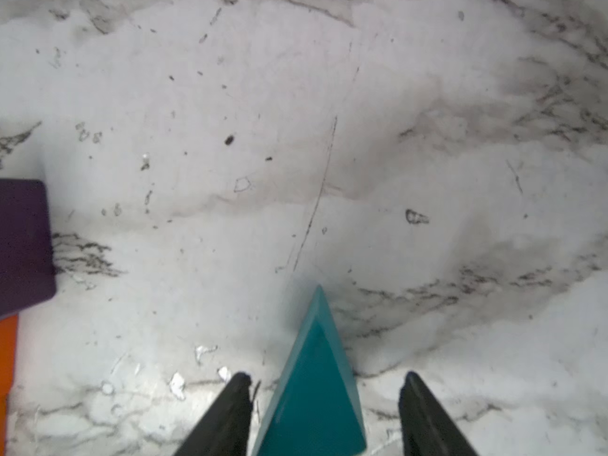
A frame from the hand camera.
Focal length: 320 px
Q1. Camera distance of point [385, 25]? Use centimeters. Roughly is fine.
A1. 11 centimeters

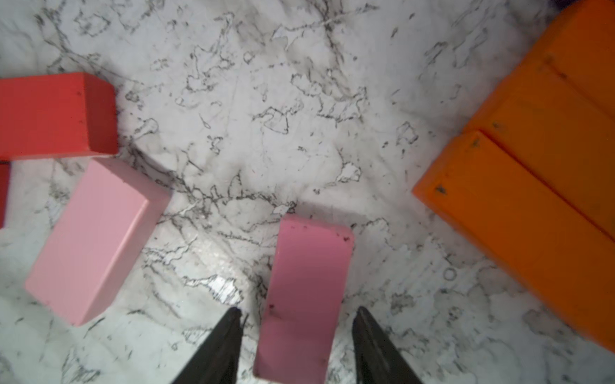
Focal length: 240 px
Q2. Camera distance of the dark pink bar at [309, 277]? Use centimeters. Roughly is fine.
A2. 9 centimeters

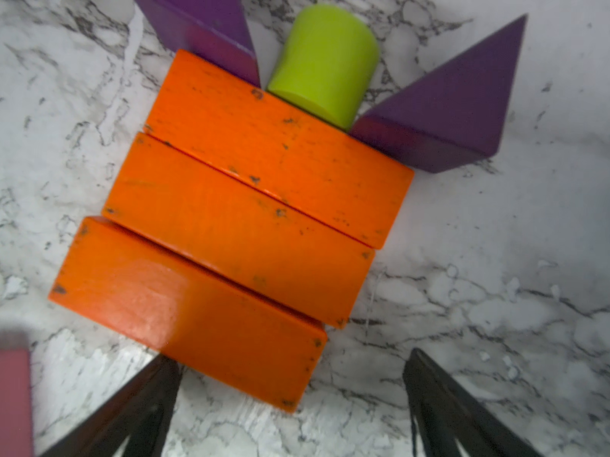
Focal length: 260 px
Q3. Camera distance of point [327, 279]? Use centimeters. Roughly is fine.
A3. 9 centimeters

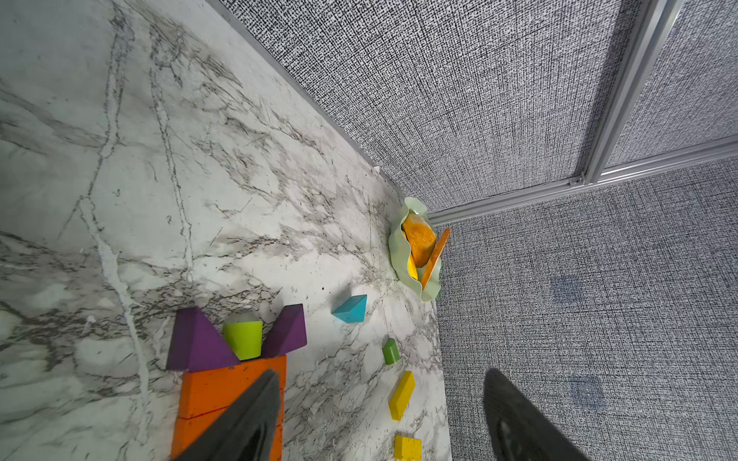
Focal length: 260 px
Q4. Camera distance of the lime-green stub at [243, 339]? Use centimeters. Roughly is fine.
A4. 22 centimeters

